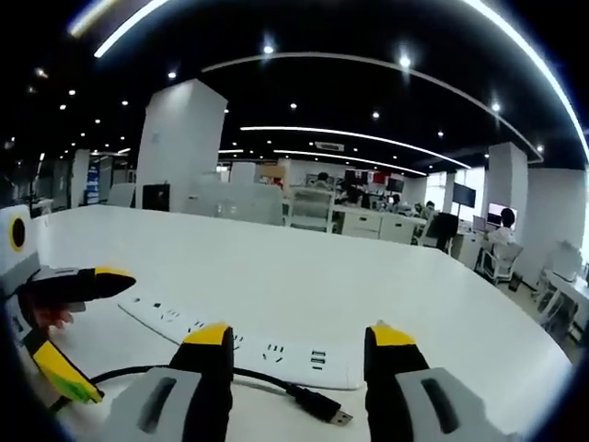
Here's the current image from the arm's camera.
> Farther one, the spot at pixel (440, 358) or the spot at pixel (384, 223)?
The spot at pixel (384, 223).
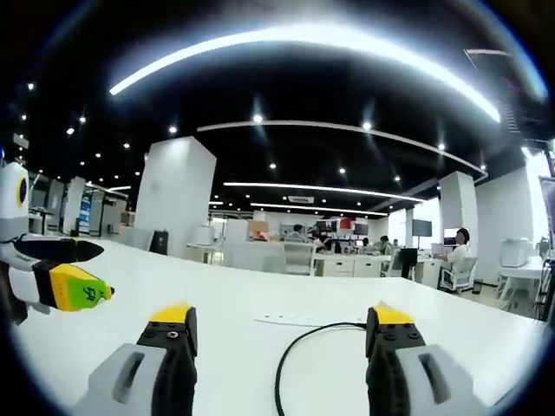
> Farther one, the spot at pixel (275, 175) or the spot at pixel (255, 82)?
The spot at pixel (275, 175).
